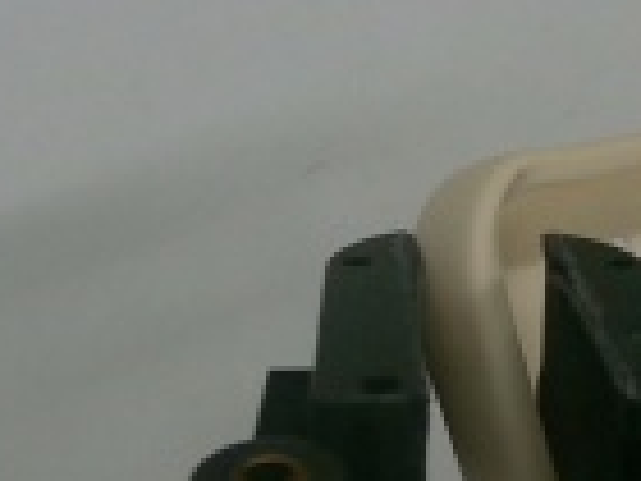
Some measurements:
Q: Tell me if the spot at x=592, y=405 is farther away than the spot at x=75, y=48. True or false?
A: false
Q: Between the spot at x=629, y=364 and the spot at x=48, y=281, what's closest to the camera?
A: the spot at x=629, y=364
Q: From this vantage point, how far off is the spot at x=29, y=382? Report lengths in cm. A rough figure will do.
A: 21cm
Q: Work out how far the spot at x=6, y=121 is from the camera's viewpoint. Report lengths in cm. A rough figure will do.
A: 24cm
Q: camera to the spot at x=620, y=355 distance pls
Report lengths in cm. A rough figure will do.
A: 8cm
